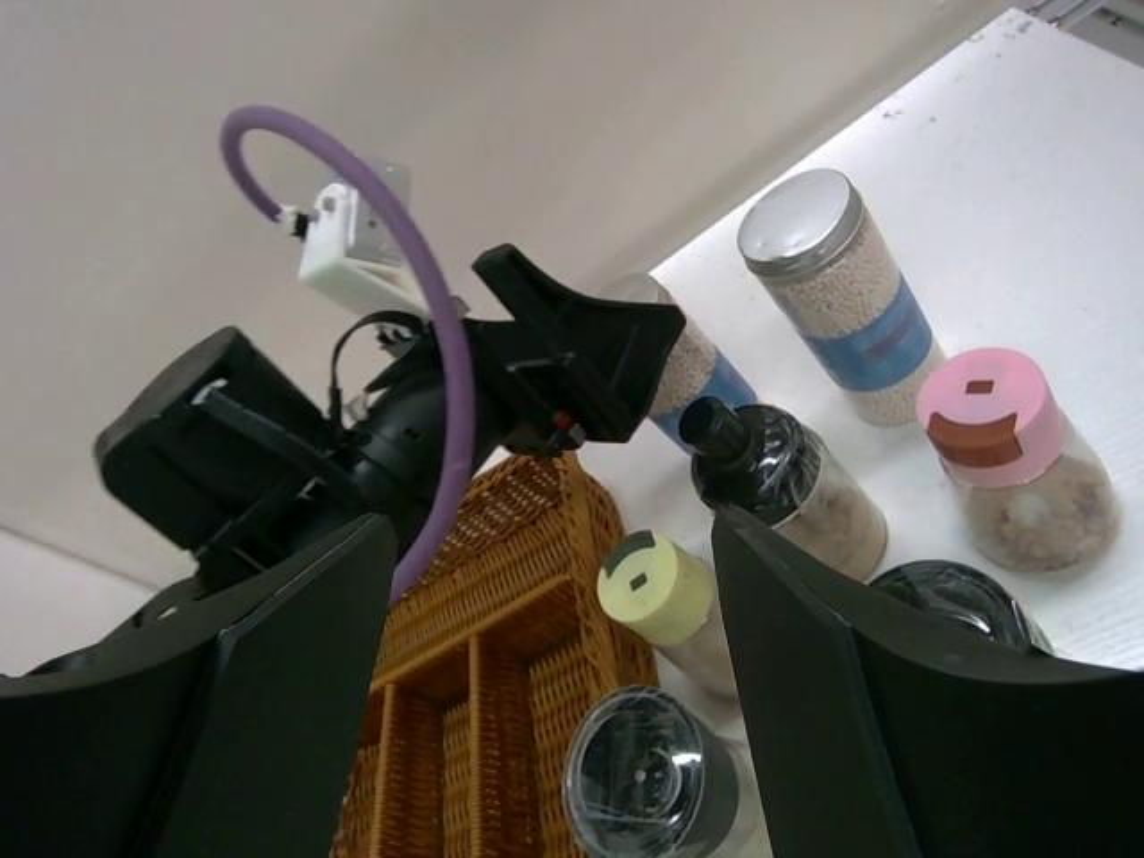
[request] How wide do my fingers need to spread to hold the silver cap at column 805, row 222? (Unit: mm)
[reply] 57 mm
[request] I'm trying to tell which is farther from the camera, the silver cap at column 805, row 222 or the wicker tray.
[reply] the wicker tray
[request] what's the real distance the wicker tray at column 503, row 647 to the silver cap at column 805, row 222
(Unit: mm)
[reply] 323 mm
